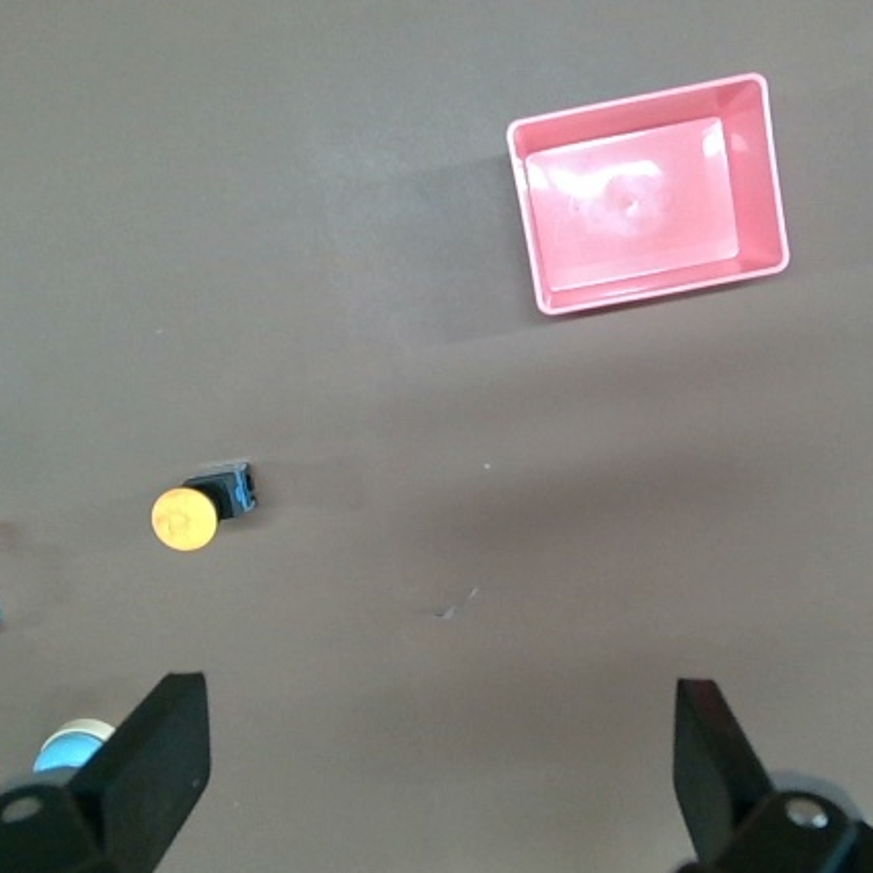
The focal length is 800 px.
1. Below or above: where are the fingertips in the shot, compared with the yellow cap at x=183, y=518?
The fingertips appear below the yellow cap at x=183, y=518 in the shot.
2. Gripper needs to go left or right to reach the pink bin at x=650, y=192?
Right, as far as I can tell.
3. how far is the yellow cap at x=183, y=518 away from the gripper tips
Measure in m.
About 0.355 m from the yellow cap at x=183, y=518.
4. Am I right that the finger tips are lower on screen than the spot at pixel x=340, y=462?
Yes.
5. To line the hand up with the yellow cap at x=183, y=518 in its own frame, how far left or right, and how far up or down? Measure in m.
The gripper should go 0.175 m left and 0.040 m down.
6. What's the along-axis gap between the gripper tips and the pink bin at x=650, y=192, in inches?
14.3 in forward.
